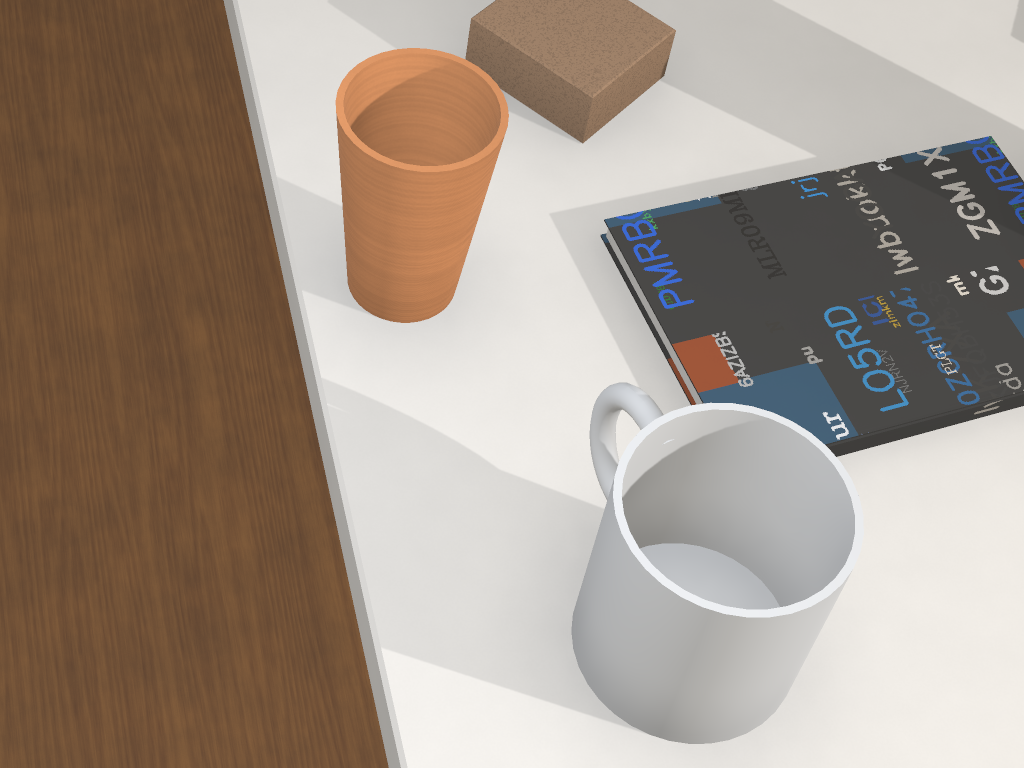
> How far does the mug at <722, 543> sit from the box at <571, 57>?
249 mm
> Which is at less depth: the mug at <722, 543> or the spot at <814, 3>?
The mug at <722, 543>
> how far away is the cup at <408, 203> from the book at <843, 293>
208 mm
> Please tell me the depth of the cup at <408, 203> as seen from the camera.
696 mm
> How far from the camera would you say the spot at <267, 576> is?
1687 mm
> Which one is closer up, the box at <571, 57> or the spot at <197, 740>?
The box at <571, 57>
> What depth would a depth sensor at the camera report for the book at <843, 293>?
791 mm
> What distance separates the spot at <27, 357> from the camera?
1800 mm
